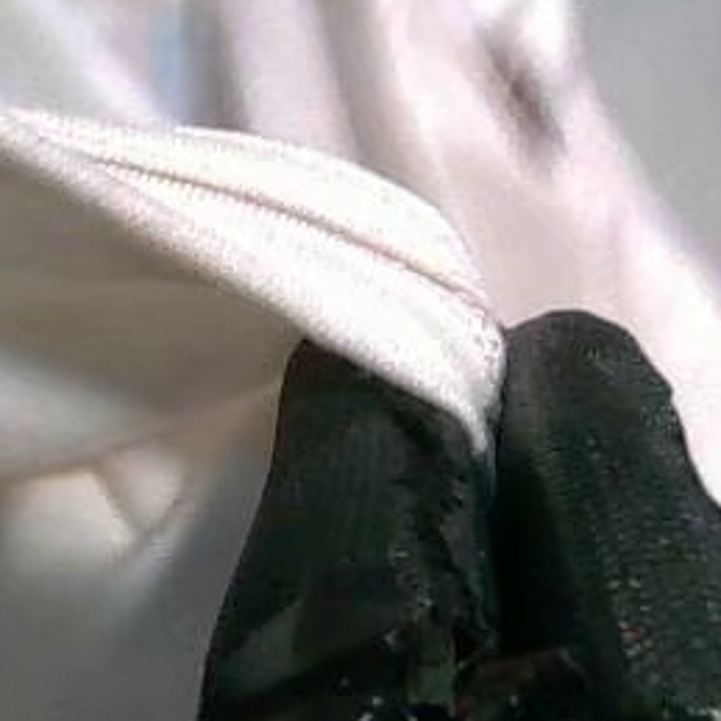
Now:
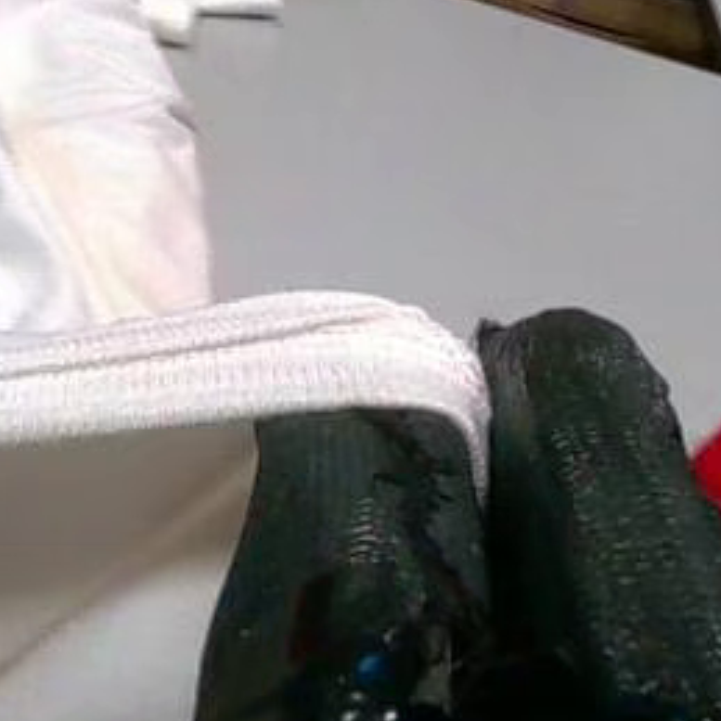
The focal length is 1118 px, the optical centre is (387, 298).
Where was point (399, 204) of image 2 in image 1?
[661, 20]
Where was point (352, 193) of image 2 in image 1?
out of view
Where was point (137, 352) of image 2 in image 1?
moved
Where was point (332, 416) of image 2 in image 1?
on the gripper
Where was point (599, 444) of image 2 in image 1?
on the gripper
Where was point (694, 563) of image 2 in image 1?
on the gripper
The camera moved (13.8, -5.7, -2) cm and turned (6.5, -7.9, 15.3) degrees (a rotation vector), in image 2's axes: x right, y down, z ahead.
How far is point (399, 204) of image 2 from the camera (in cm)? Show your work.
In image 1: (661, 20)
Lens distortion: small
Without the rotation = (661, 20) rotated by (-6.5, 7.9, -15.3) degrees = (751, 59)
Shift in x = 751 - 399 = 352 px
Pixels from centre = 751 - 387 = 364 px
Depth = (focal length · move right - pixels from centre · move ahead) / shift = (1118 · 13.8 - 364 · (-2)) / 352 = (15428.4 - (-728)) / 352 = 16156.4 / 352 = 45.9 cm
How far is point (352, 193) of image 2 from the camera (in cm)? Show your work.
In image 1: out of view, so can't triangulate
Depth ≈ 45.7 cm
